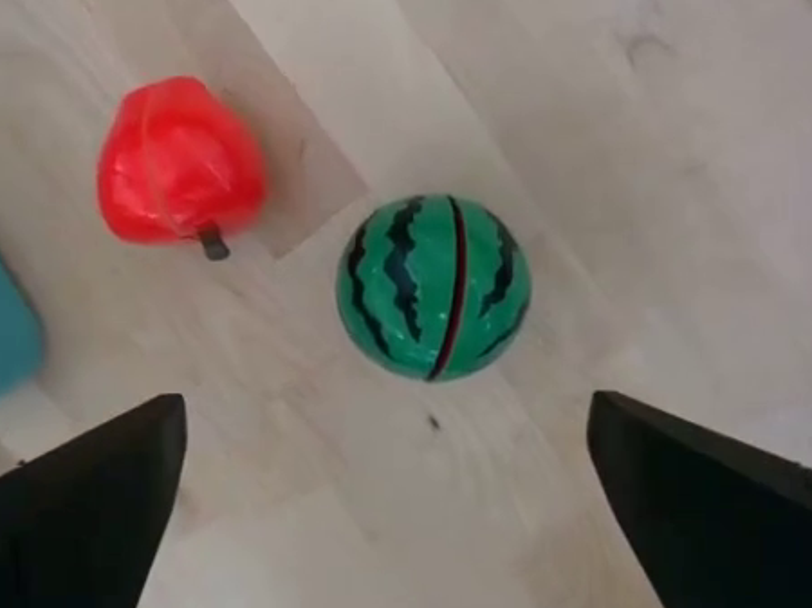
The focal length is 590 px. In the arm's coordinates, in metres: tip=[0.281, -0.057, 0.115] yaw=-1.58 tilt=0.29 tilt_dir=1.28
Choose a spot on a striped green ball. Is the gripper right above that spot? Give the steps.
Striped green ball: pixel (432, 285)
Where the gripper would land: (426, 321)
Offset right in the picture ≈ 0.001 m
Offset up in the picture ≈ 0.010 m
Picture right, in the arm's axes = (cos(yaw), sin(yaw)) = (cos(-1.58), sin(-1.58)) = (-0.009, -1.000)
Picture up, in the arm's axes = (-sin(yaw), cos(yaw)) = (1.000, -0.009)
Move = offset right × picture right + offset up × picture up = 0.001 × (-0.009, -1.000) + 0.010 × (1.000, -0.009) = (0.010, -0.001) m
Target = tip + move = (0.281, -0.057) + (0.010, -0.001) = (0.291, -0.058) m
Length of the move = √(0.010² + (-0.001)²) = 0.010 m
Lined up (within 0.02 m)? 0.010 < 0.02, so yes
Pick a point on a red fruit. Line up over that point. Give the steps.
Red fruit: pixel (179, 159)
Where the gripper would land: (426, 321)
Offset right in the picture ≈ -0.080 m
Offset up in the picture ≈ 0.044 m
Picture right, in the arm's axes = (cos(yaw), sin(yaw)) = (cos(-1.58), sin(-1.58)) = (-0.009, -1.000)
Picture up, in the arm's axes = (-sin(yaw), cos(yaw)) = (1.000, -0.009)
Move = offset right × picture right + offset up × picture up = -0.080 × (-0.009, -1.000) + 0.044 × (1.000, -0.009) = (0.045, 0.080) m
Target = tip + move = (0.281, -0.057) + (0.045, 0.080) = (0.326, 0.023) m
Length of the move = √(0.045² + 0.080²) = 0.092 m
Lined up before the move (within 0.02 m)? 0.092 ≥ 0.02, so no
